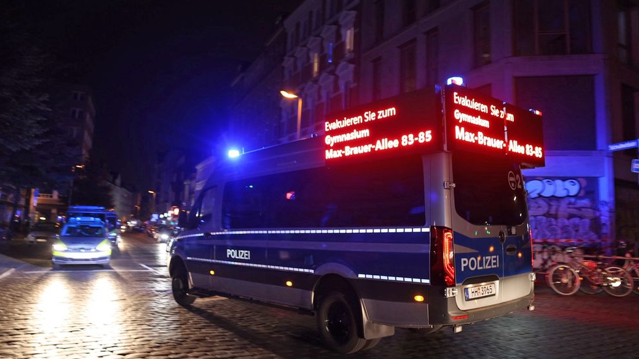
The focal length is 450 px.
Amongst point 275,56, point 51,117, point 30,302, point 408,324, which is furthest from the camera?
point 275,56

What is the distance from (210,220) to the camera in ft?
27.1

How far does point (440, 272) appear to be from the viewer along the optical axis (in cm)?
468

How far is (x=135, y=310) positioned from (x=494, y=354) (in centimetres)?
592

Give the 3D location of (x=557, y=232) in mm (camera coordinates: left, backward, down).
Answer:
(-7859, -14843, 1748)

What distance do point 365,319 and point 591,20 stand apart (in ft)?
49.5

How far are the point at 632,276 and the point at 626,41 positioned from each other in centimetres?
1046

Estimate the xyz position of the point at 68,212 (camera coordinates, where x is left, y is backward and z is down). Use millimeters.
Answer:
(17218, -30870, 2250)

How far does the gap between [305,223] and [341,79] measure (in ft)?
64.3

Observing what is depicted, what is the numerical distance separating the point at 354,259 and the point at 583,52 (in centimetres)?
1410

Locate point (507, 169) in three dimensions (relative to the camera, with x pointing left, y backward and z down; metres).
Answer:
(-2.42, -5.82, -0.13)

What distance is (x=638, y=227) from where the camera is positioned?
606 inches

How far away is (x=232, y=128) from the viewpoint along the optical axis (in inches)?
1780

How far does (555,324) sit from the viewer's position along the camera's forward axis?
7369mm

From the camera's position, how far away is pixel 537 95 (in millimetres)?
15311

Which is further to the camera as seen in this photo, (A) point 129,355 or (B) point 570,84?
(B) point 570,84

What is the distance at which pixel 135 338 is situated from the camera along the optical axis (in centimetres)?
605

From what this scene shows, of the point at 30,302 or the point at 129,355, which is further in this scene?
the point at 30,302

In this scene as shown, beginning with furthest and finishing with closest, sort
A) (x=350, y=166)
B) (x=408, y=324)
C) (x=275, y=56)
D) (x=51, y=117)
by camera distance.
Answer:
(x=275, y=56)
(x=51, y=117)
(x=350, y=166)
(x=408, y=324)

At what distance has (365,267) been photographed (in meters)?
5.31

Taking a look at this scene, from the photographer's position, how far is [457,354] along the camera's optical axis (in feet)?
18.1

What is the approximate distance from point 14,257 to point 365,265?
60.4ft

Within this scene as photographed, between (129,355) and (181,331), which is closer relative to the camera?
(129,355)
